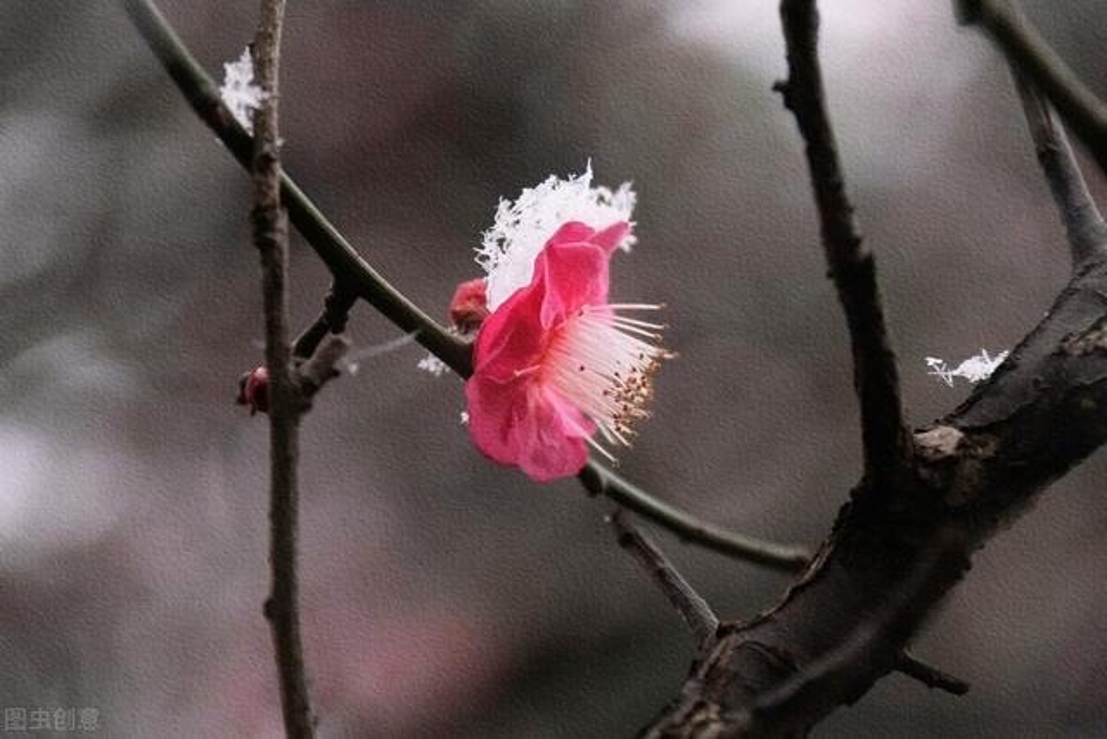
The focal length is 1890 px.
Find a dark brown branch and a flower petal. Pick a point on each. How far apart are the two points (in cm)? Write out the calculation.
Dark brown branch: at (668, 580), depth ~ 16.0 cm
Flower petal: at (526, 426), depth ~ 17.7 cm
Gap across the image ~ 1.7 cm
Depth gap = 17.7 - 16.0 = 1.7 cm
Distance = sqrt(gap across the image**2 + depth gap**2) = sqrt(1.7**2 + 1.7**2) = 2.4 cm
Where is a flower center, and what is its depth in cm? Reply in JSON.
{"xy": [607, 367], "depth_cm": 19.2}
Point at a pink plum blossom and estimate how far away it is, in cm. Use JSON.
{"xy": [563, 360], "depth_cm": 19.0}
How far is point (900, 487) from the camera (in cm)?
14.6
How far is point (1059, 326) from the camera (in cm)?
15.3
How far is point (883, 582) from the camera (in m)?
0.145
